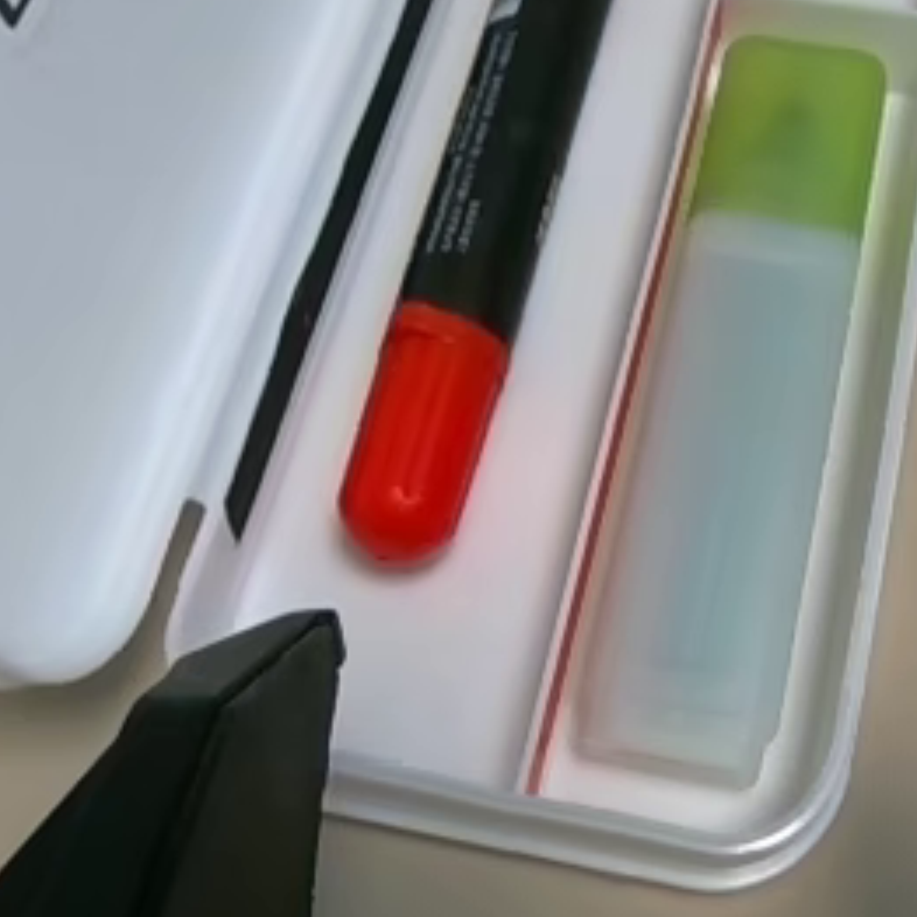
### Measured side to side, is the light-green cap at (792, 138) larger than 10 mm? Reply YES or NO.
YES

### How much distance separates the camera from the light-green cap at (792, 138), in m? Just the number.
0.202

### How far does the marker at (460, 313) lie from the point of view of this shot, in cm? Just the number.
18.7

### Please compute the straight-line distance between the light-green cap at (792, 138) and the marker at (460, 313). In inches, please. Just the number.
2.2

